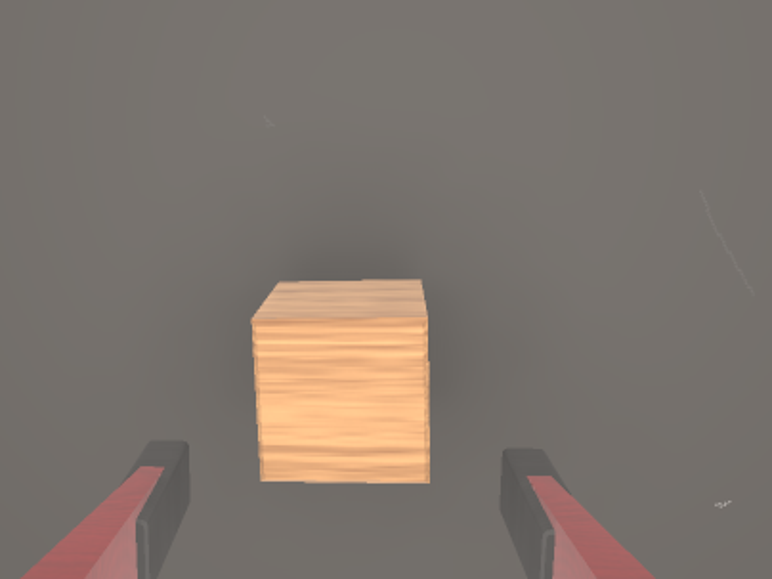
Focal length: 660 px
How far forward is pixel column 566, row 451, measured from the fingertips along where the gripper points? 21 mm
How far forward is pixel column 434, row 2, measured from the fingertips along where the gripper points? 22 mm
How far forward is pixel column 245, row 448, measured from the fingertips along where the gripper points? 26 mm
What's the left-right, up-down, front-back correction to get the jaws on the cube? Left by 0 mm; up by 22 mm; back by 8 mm
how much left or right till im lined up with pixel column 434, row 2 Right by 18 mm
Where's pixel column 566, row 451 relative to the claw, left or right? Right
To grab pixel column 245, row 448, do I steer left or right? Left
